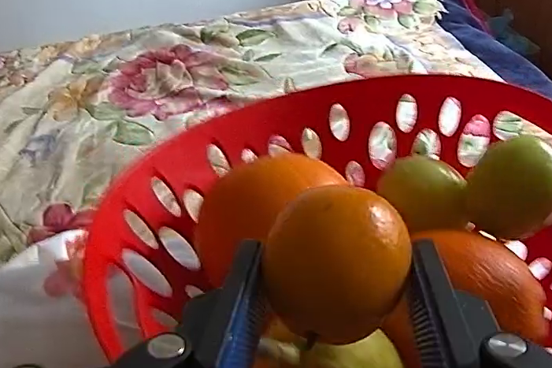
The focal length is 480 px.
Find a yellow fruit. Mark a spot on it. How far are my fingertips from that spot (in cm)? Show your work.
Where the fingertips would meet: pixel (340, 255), depth: about 13.1 cm
Yellow fruit: pixel (517, 180), depth: about 22.0 cm
Forward = object depth - fingertip depth = 22.0 - 13.1 = 8.9 cm
Right of the fingertips: about 8.5 cm
Down from the fingertips: about -1.0 cm
Distance = sqrt(forward^2 + right^2 + down^2) = sqrt(8.9^2 + 8.5^2 + (-1.0)^2) = 12.3 cm
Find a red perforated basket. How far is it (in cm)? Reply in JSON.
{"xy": [360, 124], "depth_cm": 29.5}
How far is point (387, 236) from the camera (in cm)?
10.6
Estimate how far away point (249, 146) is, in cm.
27.1
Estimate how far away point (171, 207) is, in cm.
22.9
